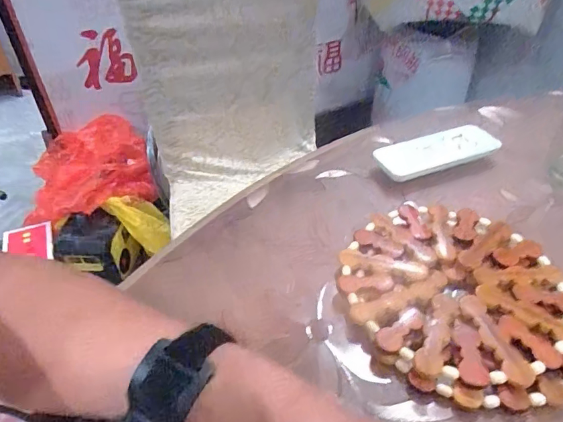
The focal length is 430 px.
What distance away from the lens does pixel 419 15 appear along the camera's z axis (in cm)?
120.8

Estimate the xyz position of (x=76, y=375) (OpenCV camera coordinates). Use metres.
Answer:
(-0.117, 0.094, 0.247)

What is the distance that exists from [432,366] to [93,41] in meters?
1.240

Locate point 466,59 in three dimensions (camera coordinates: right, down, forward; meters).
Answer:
(0.563, -0.463, 1.320)

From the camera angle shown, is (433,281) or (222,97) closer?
(433,281)

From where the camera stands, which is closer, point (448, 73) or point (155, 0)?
point (155, 0)

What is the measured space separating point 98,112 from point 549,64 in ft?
4.747

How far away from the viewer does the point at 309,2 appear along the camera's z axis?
0.888 m

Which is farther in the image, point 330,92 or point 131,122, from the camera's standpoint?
point 330,92

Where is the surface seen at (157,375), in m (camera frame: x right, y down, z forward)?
(-0.064, 0.084, 0.223)

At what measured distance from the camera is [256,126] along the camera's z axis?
103.7cm

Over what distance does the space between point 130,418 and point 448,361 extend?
0.192m

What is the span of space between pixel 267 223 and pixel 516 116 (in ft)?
1.198

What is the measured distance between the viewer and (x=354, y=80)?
5.378 feet

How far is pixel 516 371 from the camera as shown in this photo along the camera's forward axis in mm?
273

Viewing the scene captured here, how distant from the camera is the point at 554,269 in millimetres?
337

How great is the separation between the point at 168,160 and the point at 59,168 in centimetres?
43.3

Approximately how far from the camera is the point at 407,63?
1406mm

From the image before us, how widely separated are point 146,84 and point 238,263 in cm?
72.3

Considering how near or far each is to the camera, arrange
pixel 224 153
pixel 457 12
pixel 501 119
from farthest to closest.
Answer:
pixel 457 12 > pixel 224 153 > pixel 501 119

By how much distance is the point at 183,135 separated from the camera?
1024 millimetres

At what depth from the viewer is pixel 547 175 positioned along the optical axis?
0.440 meters

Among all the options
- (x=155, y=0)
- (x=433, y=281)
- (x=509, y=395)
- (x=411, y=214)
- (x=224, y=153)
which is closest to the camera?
(x=509, y=395)
